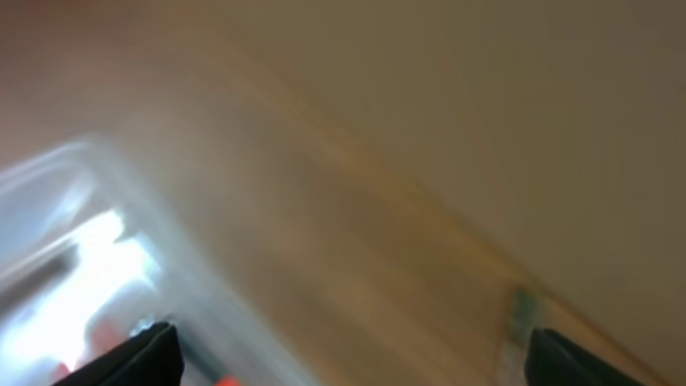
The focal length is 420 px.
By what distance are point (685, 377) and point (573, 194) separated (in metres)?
0.259

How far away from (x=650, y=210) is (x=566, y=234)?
0.087 meters

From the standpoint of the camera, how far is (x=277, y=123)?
54.2 centimetres

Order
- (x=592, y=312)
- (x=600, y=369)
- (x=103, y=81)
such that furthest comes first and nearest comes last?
1. (x=103, y=81)
2. (x=592, y=312)
3. (x=600, y=369)

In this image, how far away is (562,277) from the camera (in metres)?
0.479

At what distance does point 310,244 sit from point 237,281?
0.086m

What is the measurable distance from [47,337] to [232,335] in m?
0.153

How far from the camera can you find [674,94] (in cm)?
29.9

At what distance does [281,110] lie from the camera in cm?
55.4

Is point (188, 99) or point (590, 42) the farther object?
point (188, 99)

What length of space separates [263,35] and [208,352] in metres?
0.385

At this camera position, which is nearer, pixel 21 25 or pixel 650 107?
pixel 650 107

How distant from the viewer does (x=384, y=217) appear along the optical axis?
1.649 ft

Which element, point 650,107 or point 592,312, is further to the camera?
point 592,312

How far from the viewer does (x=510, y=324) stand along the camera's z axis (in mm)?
466

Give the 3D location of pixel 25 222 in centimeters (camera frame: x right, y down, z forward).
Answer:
(-30.5, 2.8, 40.9)

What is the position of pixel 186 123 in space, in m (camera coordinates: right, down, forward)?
(-0.187, -0.084, 0.510)

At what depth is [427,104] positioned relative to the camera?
44.9cm

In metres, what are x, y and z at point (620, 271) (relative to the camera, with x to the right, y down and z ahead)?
(0.285, 0.081, 0.424)

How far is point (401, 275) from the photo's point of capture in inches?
18.40

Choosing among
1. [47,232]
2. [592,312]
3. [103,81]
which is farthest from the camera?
[103,81]

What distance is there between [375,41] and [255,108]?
18.7 cm

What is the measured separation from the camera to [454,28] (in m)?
0.376
